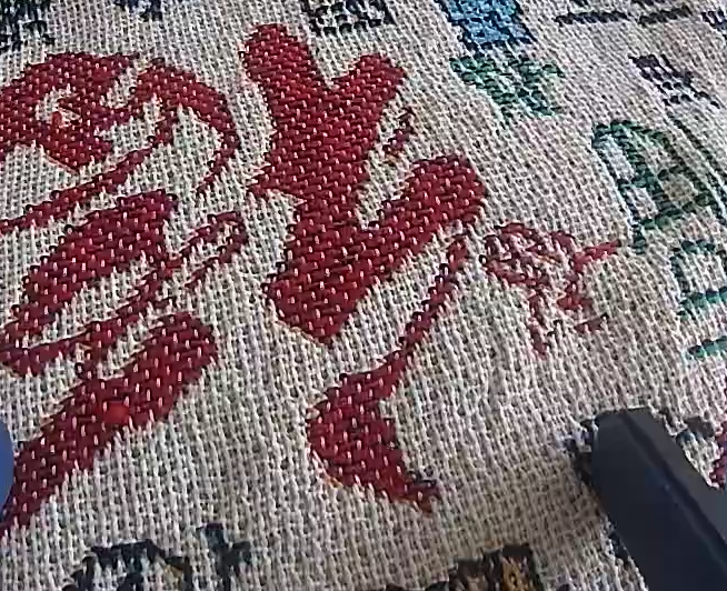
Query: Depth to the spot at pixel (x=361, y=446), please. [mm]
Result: Maybe 119 mm.
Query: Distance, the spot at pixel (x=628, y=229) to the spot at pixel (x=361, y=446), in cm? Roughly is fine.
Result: It's about 8 cm.
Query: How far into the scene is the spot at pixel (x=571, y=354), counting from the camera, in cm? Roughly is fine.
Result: Somewhere near 13 cm.
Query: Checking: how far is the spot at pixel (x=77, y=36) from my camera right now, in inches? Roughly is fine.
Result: 6 in or so.
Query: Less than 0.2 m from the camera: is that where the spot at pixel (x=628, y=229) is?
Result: Yes.
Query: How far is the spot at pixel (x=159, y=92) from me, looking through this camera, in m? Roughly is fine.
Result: About 0.16 m from the camera.
